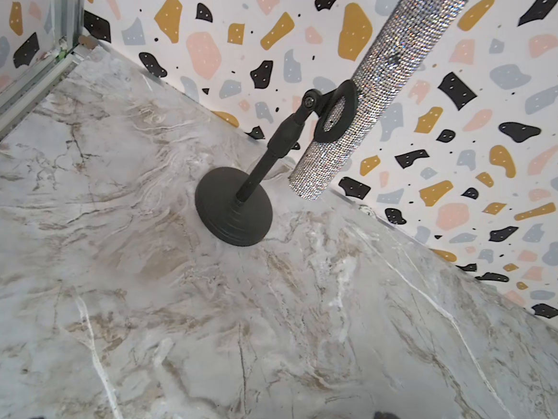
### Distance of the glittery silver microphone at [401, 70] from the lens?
28.5 cm.

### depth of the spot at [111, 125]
41.2 cm.

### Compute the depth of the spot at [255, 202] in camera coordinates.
46.2 cm.

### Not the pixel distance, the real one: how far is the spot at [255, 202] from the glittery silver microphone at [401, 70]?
23.5 cm.

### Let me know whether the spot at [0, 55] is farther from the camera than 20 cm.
Yes.

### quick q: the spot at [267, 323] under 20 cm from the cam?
No.

